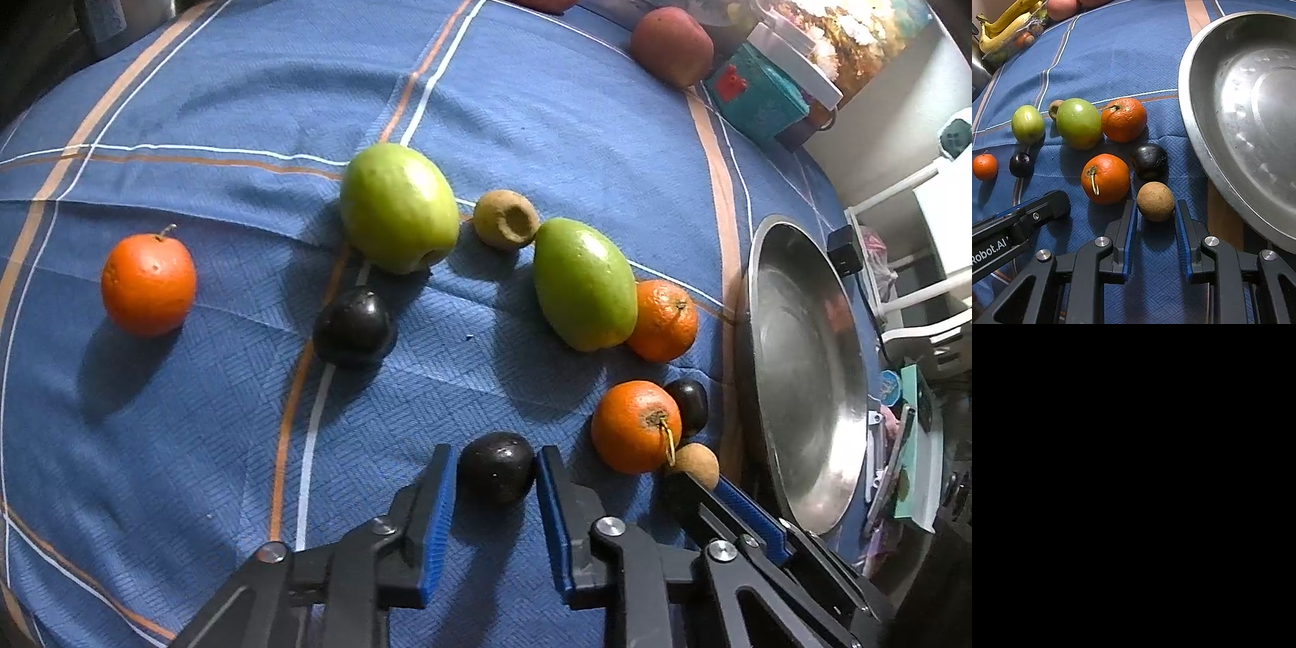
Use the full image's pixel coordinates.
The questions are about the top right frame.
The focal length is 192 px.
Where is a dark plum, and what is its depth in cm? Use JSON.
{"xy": [1149, 161], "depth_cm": 12.8}
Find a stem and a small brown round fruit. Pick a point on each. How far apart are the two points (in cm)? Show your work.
Stem: pixel (1095, 185), depth ≈ 11.9 cm
Small brown round fruit: pixel (1155, 201), depth ≈ 11.2 cm
Gap across the image ≈ 4.0 cm
Depth gap = 11.9 - 11.2 = 0.7 cm
Total distance = sqrt(gap across the image^2 + depth gap^2) = sqrt(4.0^2 + 0.7^2) = 4.1 cm
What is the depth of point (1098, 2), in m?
0.249
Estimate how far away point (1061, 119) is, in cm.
14.2
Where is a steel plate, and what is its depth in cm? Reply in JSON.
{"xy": [1217, 160], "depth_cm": 10.6}
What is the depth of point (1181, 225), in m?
0.091
